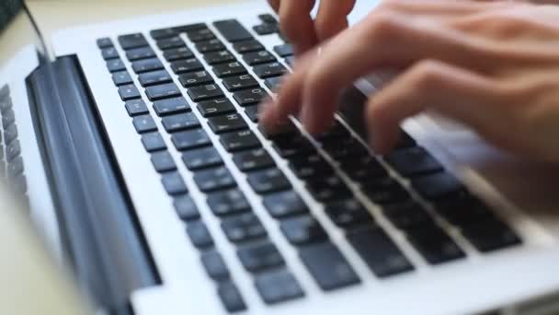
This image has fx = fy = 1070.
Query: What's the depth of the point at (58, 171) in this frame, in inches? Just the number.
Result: 17.7
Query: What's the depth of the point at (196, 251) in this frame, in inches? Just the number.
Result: 15.0
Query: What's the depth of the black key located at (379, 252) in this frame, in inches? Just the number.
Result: 14.6
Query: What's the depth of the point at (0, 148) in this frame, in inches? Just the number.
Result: 19.8
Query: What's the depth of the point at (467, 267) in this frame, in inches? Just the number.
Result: 14.4
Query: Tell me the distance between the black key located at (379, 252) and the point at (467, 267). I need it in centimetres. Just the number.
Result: 3.1
